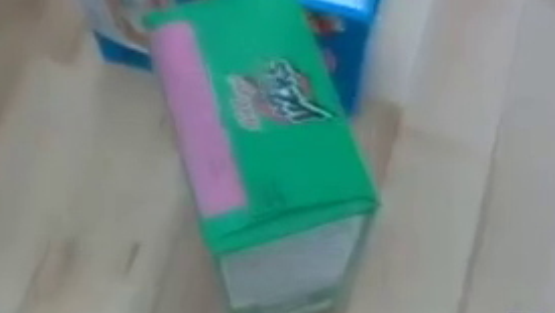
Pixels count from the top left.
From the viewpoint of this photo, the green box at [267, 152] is 6.4in away.
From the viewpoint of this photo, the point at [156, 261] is 10.9in away.
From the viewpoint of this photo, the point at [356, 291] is 10.7in away.
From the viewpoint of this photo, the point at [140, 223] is 11.1in away.
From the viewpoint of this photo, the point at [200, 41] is 7.0in away.
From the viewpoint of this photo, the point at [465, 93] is 12.4in away.
